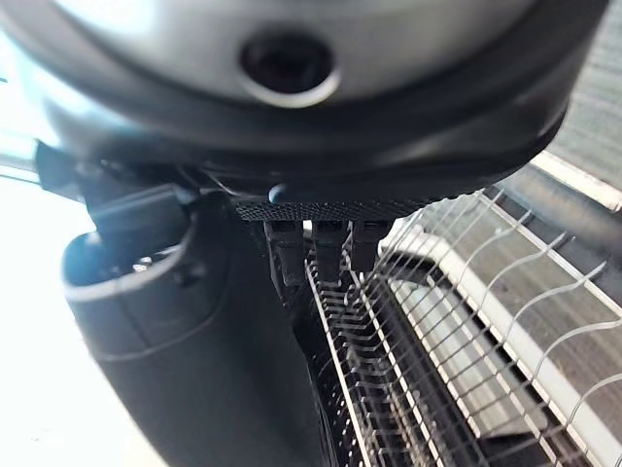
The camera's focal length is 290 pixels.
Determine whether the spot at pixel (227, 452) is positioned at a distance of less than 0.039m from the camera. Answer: No
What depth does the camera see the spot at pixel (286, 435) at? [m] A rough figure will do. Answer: Around 0.08m
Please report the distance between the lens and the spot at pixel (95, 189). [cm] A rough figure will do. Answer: Around 6cm
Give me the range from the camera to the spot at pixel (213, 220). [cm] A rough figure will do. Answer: Around 6cm
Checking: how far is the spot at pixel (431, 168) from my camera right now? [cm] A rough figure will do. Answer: Around 6cm
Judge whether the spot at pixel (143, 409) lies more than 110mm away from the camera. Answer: No
